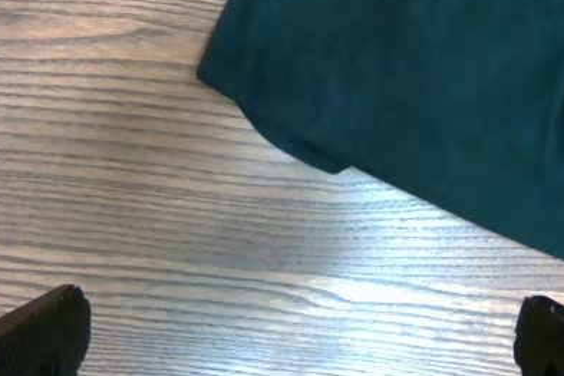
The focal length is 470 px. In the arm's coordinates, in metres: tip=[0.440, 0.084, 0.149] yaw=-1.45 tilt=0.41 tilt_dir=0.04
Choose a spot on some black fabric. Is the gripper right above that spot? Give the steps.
Black fabric: at (484, 45)
Going straight down, the gripper lands at: (292, 196)
Offset right in the picture ≈ 0.101 m
Offset up in the picture ≈ 0.082 m
Picture right, in the arm's axes = (cos(yaw), sin(yaw)) = (cos(-1.45), sin(-1.45)) = (0.121, -0.993)
Picture up, in the arm's axes = (-sin(yaw), cos(yaw)) = (0.993, 0.121)
Move = offset right × picture right + offset up × picture up = 0.101 × (0.121, -0.993) + 0.082 × (0.993, 0.121) = (0.094, -0.090) m
Target = tip + move = (0.440, 0.084) + (0.094, -0.090) = (0.534, -0.006) m
Length of the move = √(0.094² + (-0.090)²) = 0.130 m
Lined up (within 0.02 m)? 0.130 ≥ 0.02, so no
